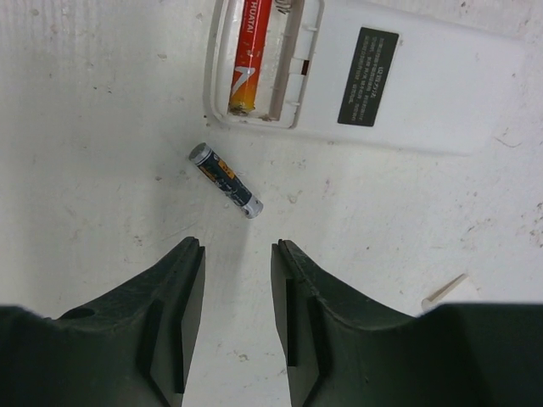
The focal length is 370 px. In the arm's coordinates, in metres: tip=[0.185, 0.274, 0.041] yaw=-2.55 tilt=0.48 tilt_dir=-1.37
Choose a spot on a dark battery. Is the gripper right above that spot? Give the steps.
Dark battery: at (205, 158)
Where the gripper would land: (223, 211)
Gap right in the picture ~ -0.009 m
Gap up in the picture ~ 0.030 m
Picture right, in the arm's axes = (cos(yaw), sin(yaw)) = (cos(-2.55), sin(-2.55)) = (-0.830, -0.558)
Picture up, in the arm's axes = (-sin(yaw), cos(yaw)) = (0.558, -0.830)
Move = gap right * picture right + gap up * picture up = -0.009 * (-0.830, -0.558) + 0.030 * (0.558, -0.830) = (0.024, -0.020) m
New position = tip + move = (0.185, 0.274) + (0.024, -0.020) = (0.209, 0.254) m
Distance to move = sqrt(0.024**2 + (-0.020)**2) = 0.031 m
Lined up (within 0.02 m)? 0.031 >= 0.02, so no
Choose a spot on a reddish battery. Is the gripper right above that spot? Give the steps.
Reddish battery: at (245, 50)
Where the gripper would land: (223, 211)
Gap right in the picture ~ 0.007 m
Gap up in the picture ~ 0.073 m
Picture right, in the arm's axes = (cos(yaw), sin(yaw)) = (cos(-2.55), sin(-2.55)) = (-0.830, -0.558)
Picture up, in the arm's axes = (-sin(yaw), cos(yaw)) = (0.558, -0.830)
Move = gap right * picture right + gap up * picture up = 0.007 * (-0.830, -0.558) + 0.073 * (0.558, -0.830) = (0.035, -0.064) m
New position = tip + move = (0.185, 0.274) + (0.035, -0.064) = (0.220, 0.210) m
Distance to move = sqrt(0.035**2 + (-0.064)**2) = 0.073 m
Lined up (within 0.02 m)? 0.073 >= 0.02, so no
